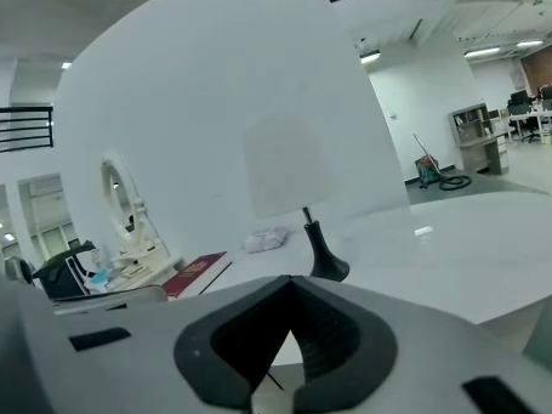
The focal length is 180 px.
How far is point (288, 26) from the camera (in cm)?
59.9
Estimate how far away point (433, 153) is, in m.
2.75
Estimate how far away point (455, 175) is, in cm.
239.7
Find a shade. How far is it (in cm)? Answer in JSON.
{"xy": [292, 168], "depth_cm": 30.4}
